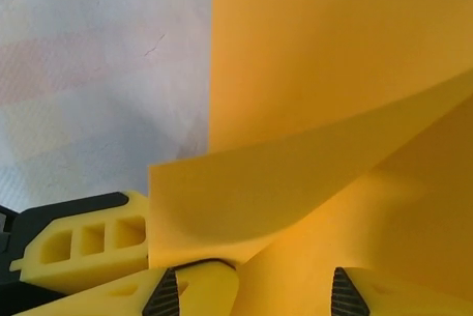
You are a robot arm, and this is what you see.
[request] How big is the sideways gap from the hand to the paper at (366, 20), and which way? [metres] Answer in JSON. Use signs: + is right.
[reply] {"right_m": 0.023}
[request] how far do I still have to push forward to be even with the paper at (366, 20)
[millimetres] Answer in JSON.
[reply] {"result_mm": 19}
